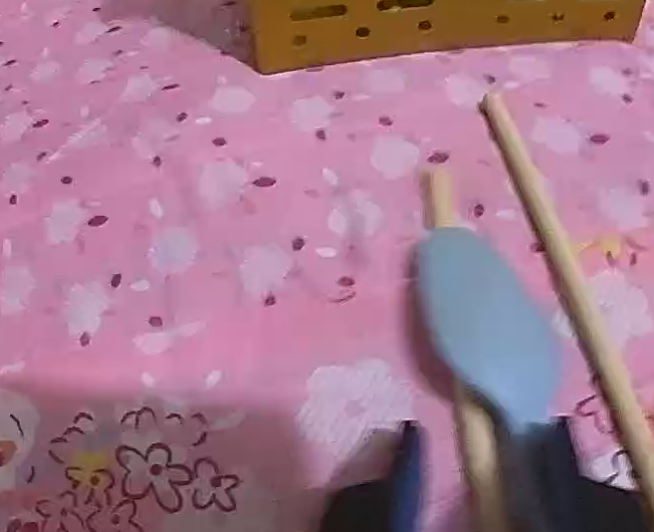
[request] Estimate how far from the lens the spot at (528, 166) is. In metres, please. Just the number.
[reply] 0.171
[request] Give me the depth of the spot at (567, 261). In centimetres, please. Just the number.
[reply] 15.1
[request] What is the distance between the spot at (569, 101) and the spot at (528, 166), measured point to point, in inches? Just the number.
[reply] 1.6
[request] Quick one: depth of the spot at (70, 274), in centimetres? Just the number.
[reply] 16.9
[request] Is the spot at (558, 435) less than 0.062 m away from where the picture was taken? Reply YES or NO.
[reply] NO
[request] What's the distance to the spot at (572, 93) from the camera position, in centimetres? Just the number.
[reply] 19.4
